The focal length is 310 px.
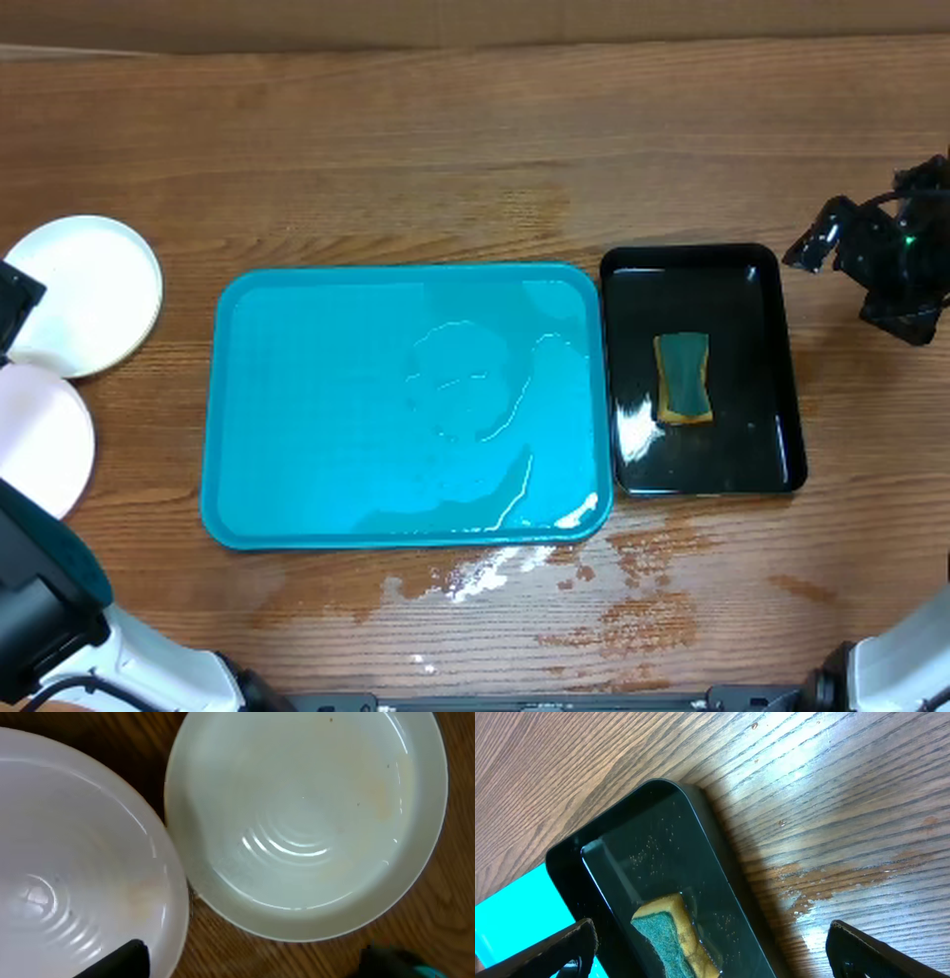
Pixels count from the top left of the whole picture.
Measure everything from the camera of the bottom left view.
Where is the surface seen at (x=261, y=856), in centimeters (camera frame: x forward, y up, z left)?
(21.1, -0.8, -1.7)

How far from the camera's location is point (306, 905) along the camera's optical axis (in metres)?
0.22

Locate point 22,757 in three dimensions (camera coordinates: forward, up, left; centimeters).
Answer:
(15.9, 4.4, 10.7)

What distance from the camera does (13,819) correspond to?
17.5 centimetres

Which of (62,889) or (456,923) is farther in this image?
(456,923)

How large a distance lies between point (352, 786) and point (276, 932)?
0.381 ft

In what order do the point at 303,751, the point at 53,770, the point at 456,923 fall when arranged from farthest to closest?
the point at 456,923, the point at 303,751, the point at 53,770

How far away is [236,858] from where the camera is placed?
20.8 centimetres

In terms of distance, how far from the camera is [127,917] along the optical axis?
0.20m

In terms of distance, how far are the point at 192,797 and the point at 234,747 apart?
0.134ft

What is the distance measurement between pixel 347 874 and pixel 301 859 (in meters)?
0.04

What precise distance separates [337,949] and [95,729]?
0.23 m

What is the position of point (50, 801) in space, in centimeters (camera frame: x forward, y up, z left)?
(17.4, 2.4, 10.2)

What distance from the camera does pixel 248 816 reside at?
20.5cm

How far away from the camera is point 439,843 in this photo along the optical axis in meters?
0.25

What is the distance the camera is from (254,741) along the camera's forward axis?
0.642 feet

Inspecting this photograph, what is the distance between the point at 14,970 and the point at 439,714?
1.125 feet

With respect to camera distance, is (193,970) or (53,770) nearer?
(53,770)

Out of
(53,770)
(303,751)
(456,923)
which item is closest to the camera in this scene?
(53,770)

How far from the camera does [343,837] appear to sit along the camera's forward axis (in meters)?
0.22

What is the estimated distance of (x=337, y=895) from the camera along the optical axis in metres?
0.23

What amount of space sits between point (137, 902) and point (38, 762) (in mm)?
94
